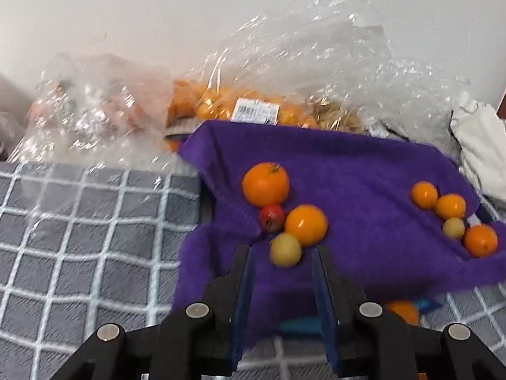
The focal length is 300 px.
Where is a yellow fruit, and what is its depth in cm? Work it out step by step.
Position in the image: (286, 250)
Opposite edges: (286, 232), (286, 267)
Apparent size = 267 - 232 = 35 px
True size ≈ 2.7 cm
Distance from the camera = focal length · true size / apparent size = 300 · 2.7 / 35 = 23.1 cm
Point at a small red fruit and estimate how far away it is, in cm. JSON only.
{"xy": [271, 217], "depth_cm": 24.4}
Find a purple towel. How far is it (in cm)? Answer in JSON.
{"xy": [360, 182], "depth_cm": 34.2}
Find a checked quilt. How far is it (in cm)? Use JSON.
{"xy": [46, 254], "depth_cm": 17.7}
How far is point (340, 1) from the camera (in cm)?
40.3
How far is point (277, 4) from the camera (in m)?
0.391
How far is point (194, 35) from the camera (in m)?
0.392
